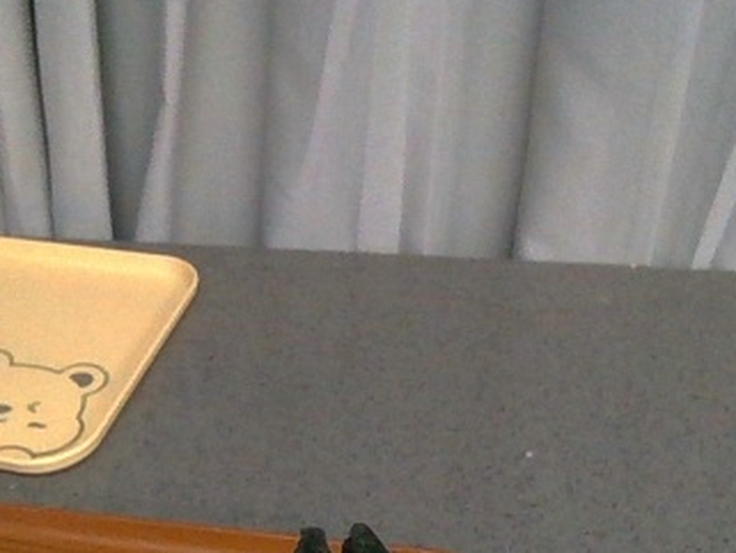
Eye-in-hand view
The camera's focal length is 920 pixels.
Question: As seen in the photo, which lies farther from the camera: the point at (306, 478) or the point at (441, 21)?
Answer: the point at (441, 21)

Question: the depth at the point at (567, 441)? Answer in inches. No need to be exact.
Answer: 20in

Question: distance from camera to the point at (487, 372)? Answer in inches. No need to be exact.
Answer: 22in

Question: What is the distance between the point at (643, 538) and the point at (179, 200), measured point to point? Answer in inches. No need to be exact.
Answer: 16in

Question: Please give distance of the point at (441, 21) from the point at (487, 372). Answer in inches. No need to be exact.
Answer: 9in

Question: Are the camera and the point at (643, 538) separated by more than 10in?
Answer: yes

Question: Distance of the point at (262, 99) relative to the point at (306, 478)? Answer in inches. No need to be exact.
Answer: 11in

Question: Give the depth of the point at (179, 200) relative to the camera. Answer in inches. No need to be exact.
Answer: 27in

